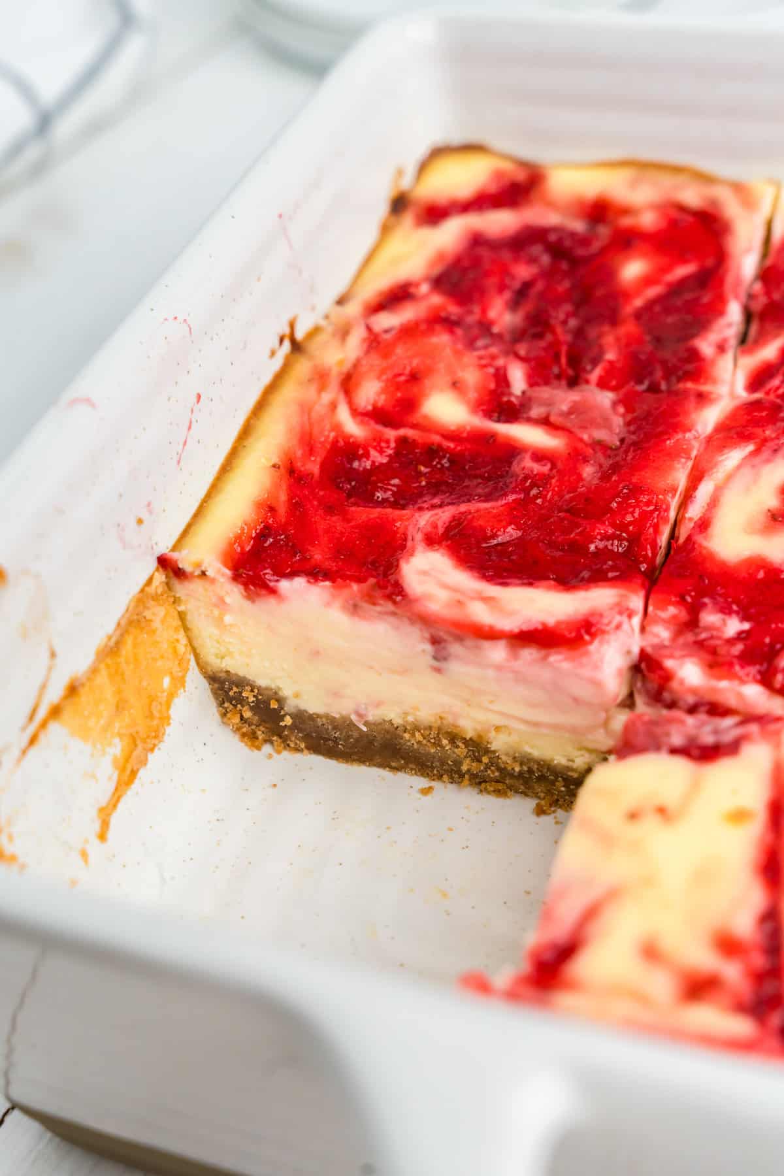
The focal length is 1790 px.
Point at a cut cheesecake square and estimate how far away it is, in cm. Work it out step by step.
Pixel: (476, 473)
Edges: (307, 751), (654, 167)
Size in the image = √((654 - 307)² + (751 - 167)²) = 679 px
Physical size ≈ 9.4 cm
Distance = focal length × physical size / size in the image = 1790 × 9.4 / 679 = 24.8 cm
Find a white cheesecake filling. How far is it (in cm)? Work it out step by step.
Pixel: (416, 664)
Edges: (187, 622), (620, 703)
Size in the image = √((620 - 187)² + (703 - 622)²) = 441 px
Physical size ≈ 5.8 cm
Distance = focal length × physical size / size in the image = 1790 × 5.8 / 441 = 23.5 cm
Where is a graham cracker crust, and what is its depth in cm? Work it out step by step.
Pixel: (389, 745)
Edges: (216, 702), (576, 790)
Size in the image = √((576 - 216)² + (790 - 702)²) = 371 px
Physical size ≈ 5.2 cm
Distance = focal length × physical size / size in the image = 1790 × 5.2 / 371 = 25.1 cm
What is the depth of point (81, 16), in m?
0.343
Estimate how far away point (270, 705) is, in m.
0.251
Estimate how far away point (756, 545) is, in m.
0.230
